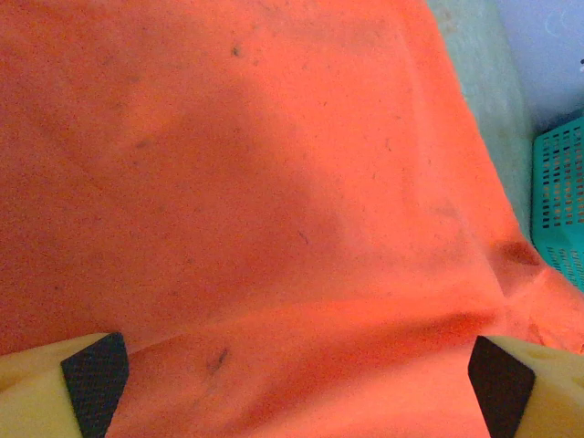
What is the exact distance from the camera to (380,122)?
18.7 centimetres

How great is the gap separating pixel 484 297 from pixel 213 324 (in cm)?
19.8

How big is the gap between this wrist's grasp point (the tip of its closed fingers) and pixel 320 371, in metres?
0.060

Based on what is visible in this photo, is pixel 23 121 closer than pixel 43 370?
No

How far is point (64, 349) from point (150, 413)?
0.112ft

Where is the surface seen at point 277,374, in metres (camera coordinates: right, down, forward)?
(-0.005, 0.057, 0.131)

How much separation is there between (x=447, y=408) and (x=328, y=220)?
0.482 ft

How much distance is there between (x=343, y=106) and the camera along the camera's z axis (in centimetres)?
17.0

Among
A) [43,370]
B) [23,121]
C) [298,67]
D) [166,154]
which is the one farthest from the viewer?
[298,67]

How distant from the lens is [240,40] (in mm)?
136

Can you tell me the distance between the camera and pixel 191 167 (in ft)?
0.392

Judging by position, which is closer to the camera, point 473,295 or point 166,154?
point 166,154

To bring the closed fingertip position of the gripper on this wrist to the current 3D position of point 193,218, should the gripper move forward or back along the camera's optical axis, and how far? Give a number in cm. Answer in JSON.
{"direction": "forward", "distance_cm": 2.1}

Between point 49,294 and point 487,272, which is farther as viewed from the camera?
point 487,272

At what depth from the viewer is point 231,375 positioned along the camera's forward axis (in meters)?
0.118

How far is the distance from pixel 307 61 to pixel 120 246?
11.1cm

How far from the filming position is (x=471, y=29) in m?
0.387

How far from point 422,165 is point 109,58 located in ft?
0.541

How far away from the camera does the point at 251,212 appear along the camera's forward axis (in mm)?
129

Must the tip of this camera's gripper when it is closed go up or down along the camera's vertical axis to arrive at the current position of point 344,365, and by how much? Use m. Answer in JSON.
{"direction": "down", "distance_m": 0.034}

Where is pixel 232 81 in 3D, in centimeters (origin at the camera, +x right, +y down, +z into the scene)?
(-2.2, -5.1, 13.2)

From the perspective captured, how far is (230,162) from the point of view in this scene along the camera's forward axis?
0.127 meters

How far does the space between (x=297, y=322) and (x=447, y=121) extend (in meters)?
0.183

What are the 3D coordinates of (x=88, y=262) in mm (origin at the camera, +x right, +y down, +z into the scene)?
(-54, 12, 95)

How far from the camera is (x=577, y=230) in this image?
46.4 cm

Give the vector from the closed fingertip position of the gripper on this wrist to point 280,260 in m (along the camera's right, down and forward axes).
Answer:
(-0.005, -0.014, 0.038)

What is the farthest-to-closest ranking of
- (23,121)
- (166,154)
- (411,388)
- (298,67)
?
(411,388) → (298,67) → (166,154) → (23,121)
